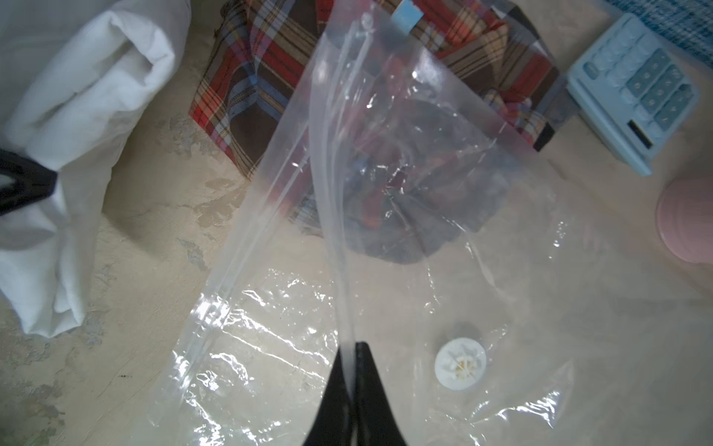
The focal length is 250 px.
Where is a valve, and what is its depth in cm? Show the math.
Location: (460, 364)
Edges: (437, 379), (483, 348)
Apparent size = sqrt((483 - 437)^2 + (379 - 348)^2) = 55 px
True size ≈ 5.9 cm
Distance = focal length * true size / apparent size = 250 * 5.9 / 55 = 26.8 cm
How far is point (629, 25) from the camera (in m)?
0.281
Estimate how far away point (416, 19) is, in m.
0.216
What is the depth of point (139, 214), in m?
0.263
